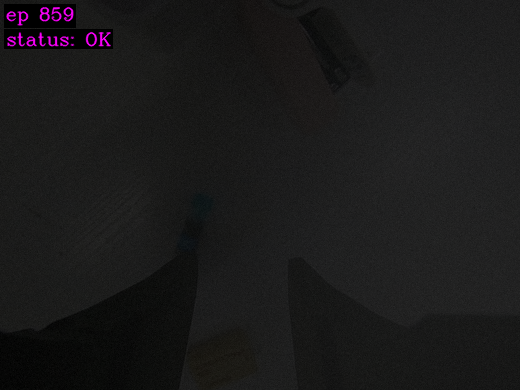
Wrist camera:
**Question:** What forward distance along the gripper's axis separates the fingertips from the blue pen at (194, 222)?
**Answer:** About 24 millimeters.

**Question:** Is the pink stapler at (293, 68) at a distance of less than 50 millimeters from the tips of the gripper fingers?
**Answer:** Nope

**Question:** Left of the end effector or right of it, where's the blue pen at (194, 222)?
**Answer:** Left, that's it.

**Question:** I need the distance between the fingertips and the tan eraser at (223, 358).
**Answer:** Around 63 millimeters to the tan eraser at (223, 358).

